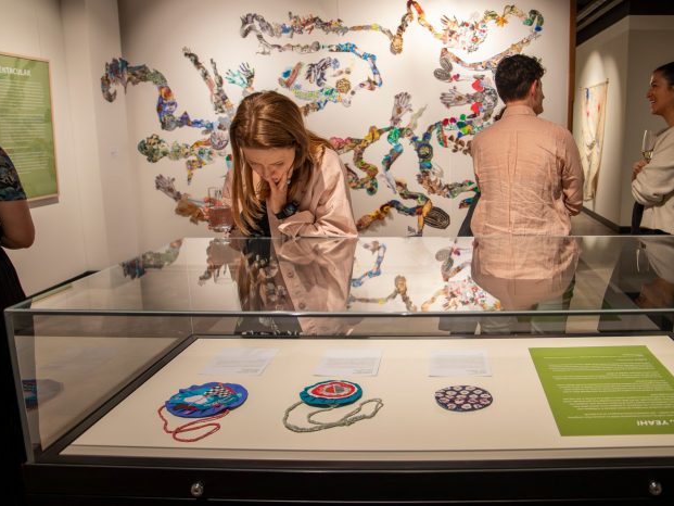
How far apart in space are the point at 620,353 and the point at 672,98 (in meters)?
2.27

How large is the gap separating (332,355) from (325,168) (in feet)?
2.89

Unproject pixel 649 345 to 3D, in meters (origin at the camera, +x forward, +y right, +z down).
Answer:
(1.86, 0.90, 0.27)

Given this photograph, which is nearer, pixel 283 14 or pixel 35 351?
pixel 35 351

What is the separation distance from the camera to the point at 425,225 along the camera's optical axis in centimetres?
569

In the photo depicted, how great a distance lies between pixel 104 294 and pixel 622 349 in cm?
139

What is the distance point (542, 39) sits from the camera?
208 inches

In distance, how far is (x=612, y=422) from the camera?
142cm

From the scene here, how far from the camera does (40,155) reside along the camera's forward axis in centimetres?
539

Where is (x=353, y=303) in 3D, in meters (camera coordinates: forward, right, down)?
(1.39, 0.04, 0.11)

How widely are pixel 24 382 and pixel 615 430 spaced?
1.26 m

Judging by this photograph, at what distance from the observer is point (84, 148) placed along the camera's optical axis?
5849mm

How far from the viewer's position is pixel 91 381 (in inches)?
66.4

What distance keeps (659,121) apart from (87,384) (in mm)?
8902

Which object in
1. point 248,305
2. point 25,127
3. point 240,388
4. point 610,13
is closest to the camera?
point 248,305

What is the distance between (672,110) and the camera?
11.4 ft

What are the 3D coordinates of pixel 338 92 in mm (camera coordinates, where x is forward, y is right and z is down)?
(5504, 9, -1361)

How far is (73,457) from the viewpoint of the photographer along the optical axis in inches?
55.1

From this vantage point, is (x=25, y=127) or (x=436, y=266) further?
(x=25, y=127)

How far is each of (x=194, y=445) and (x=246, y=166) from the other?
1.35 metres

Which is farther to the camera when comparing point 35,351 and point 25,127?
point 25,127

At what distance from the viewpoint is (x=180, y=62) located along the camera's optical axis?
18.7 ft

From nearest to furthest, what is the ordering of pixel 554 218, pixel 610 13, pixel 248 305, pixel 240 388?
pixel 248 305
pixel 240 388
pixel 554 218
pixel 610 13
